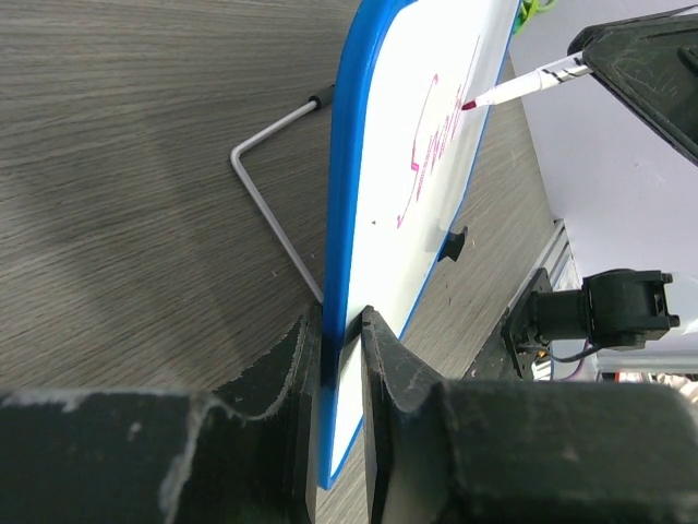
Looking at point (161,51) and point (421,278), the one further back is point (421,278).
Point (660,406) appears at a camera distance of 3.4 cm.
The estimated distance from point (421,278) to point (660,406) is 25.5 cm.
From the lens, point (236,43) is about 25.2 cm away.
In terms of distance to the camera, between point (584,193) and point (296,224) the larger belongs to point (584,193).
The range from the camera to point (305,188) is 27.8 cm.
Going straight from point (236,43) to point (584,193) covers 68.0 cm.
